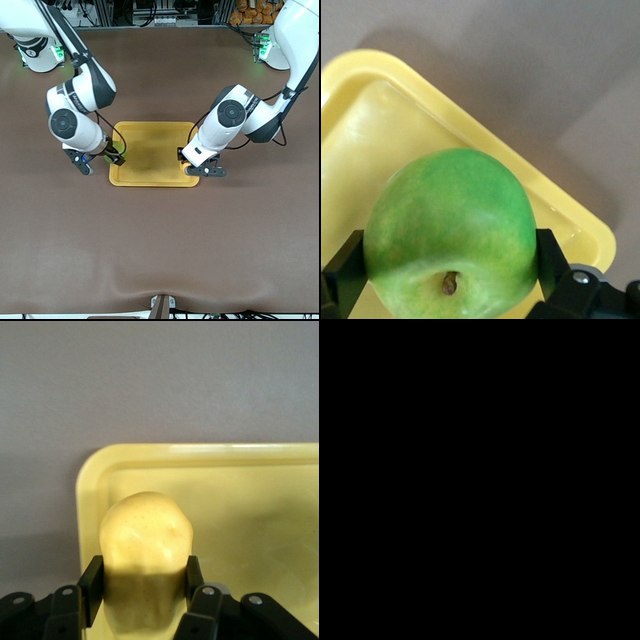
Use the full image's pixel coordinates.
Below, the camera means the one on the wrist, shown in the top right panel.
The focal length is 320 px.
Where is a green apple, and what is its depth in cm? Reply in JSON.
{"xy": [449, 234], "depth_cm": 12.2}
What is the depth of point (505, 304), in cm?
13.3
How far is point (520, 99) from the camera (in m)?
0.239
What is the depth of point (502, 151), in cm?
21.7
